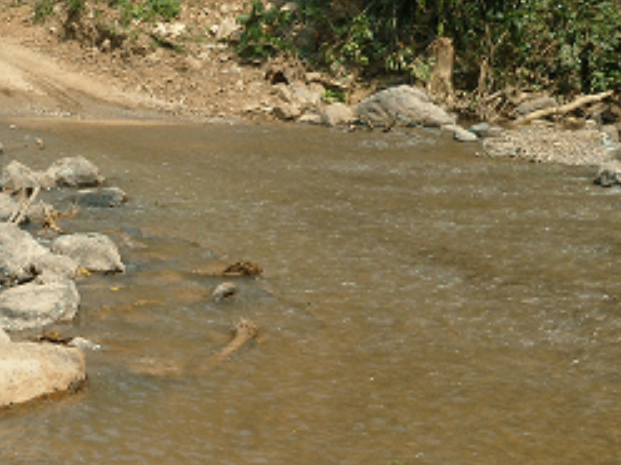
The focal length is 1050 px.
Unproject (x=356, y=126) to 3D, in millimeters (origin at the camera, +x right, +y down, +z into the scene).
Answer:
(723, -1722, 17147)

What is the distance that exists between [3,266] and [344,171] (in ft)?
21.0

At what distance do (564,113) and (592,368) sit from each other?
12.4 m

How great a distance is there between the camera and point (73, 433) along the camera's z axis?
4.85 meters

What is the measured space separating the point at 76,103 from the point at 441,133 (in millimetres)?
6114

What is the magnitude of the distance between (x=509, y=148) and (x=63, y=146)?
6.10m

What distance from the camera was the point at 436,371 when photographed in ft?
19.7

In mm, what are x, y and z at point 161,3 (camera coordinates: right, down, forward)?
(-3036, -4652, 21082)

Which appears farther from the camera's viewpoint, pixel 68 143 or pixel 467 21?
pixel 467 21

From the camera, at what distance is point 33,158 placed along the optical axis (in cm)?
1235

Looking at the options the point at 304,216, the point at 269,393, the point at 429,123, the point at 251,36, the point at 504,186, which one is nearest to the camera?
the point at 269,393

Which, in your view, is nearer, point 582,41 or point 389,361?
point 389,361

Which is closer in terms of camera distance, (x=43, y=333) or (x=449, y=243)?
(x=43, y=333)

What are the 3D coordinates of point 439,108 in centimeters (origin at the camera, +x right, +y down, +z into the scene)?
(206, -201, 1733)

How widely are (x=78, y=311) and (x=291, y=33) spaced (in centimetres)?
1443

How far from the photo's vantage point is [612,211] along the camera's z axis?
10.9 meters

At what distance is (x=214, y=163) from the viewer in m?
13.0

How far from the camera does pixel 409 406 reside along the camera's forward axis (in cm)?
546

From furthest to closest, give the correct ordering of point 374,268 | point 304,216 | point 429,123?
point 429,123, point 304,216, point 374,268

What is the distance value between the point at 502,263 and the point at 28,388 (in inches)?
178

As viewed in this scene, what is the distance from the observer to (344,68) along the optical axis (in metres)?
19.6

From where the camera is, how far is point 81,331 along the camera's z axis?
6.30m

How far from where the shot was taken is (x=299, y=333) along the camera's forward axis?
21.5 ft
